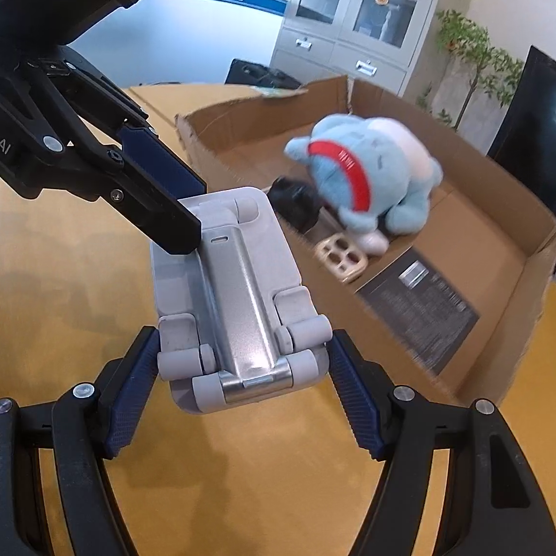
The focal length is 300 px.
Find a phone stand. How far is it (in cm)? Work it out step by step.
Pixel: (239, 284)
Endpoints: (158, 316), (301, 279)
Span in pixels = sqrt((301 - 158)^2 + (316 - 279)^2) = 148 px
Actual span: about 6.0 cm
Depth = focal length * actual span / span in pixels = 300 * 6.0 / 148 = 12.2 cm
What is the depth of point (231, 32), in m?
1.294
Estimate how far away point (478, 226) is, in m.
0.339
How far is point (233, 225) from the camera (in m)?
0.131
